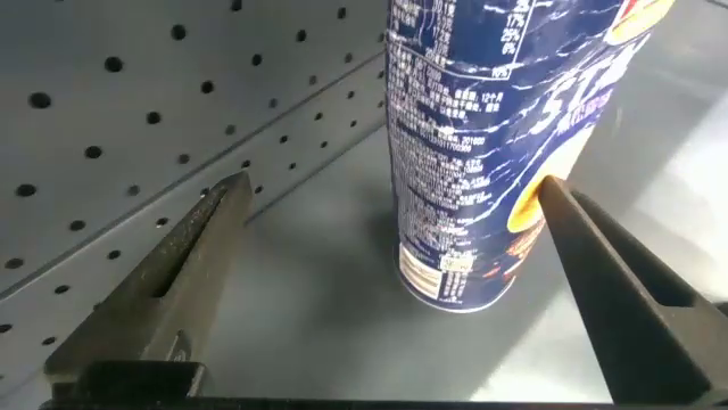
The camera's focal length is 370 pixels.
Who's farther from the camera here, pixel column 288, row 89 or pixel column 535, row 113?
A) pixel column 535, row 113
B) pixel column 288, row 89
B
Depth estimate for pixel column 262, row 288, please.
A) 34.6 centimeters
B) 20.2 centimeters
B
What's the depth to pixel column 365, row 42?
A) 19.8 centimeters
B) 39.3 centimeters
A
